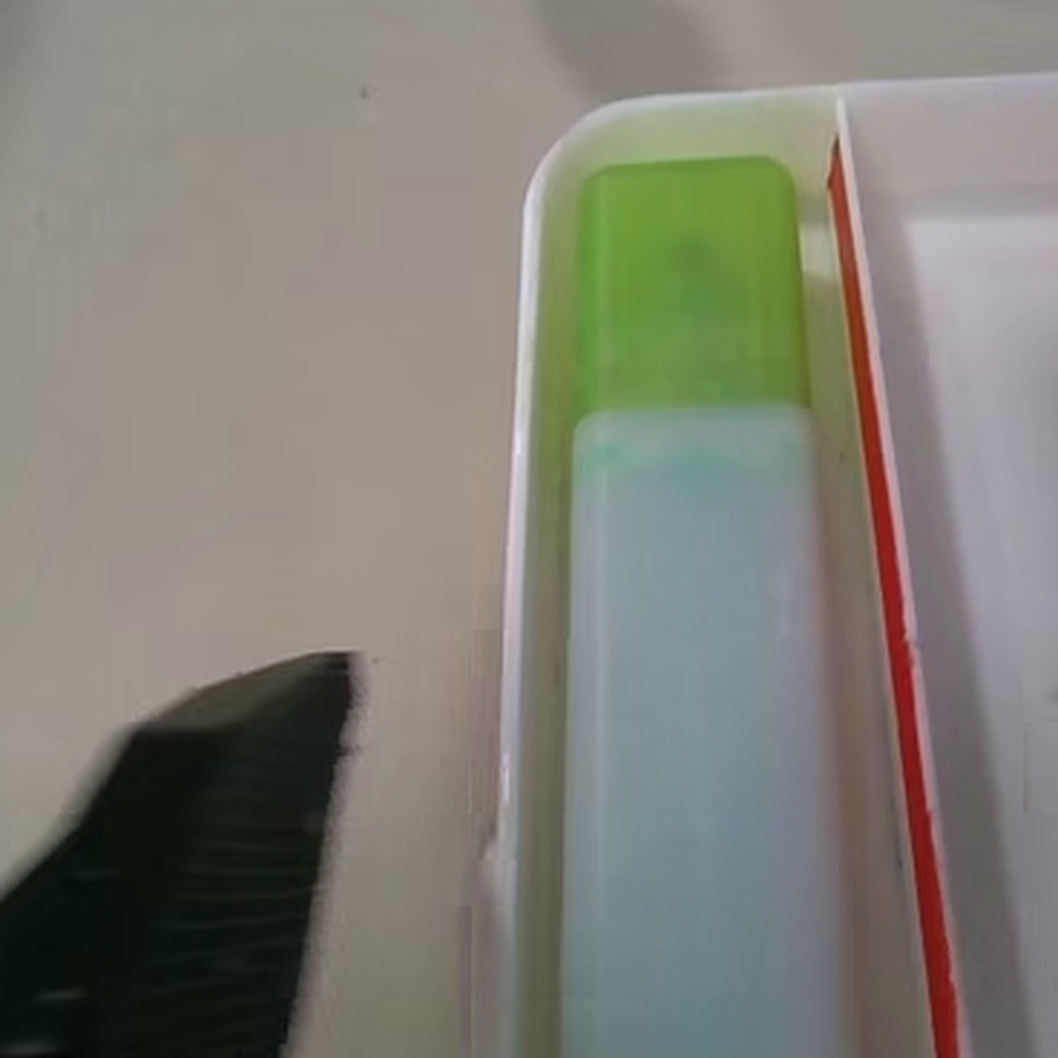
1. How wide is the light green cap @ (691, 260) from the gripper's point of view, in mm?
26 mm
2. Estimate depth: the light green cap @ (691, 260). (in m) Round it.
0.13 m
